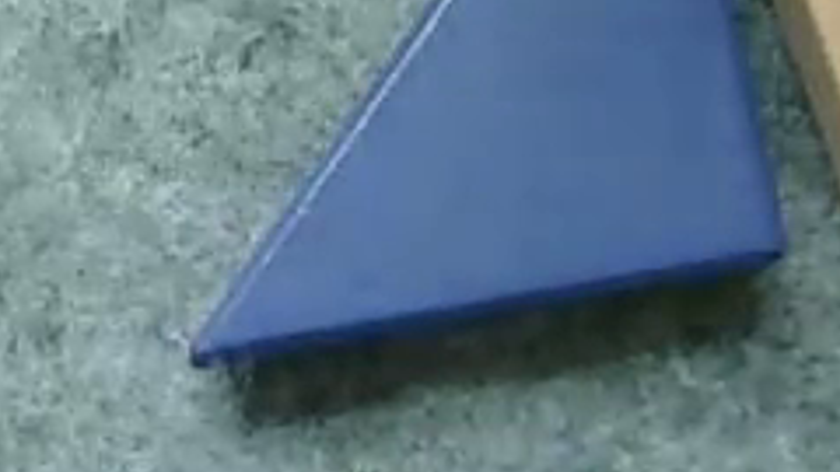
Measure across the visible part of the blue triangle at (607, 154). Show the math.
Physical size: about 3.3 cm
Edges: (422, 25), (763, 263)
Size in pixels = sqrt((763 - 422)^2 + (263 - 25)^2) = 416 px
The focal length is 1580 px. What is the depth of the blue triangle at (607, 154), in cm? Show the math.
Distance = focal length * physical size / size in pixels = 1580 * 3.3 / 416 = 12.5 cm
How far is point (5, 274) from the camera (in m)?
0.141
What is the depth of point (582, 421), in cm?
13.3
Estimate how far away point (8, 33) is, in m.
0.142
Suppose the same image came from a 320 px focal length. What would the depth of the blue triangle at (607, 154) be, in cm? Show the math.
Distance = focal length * physical size / size in pixels = 320 * 3.3 / 416 = 2.5 cm
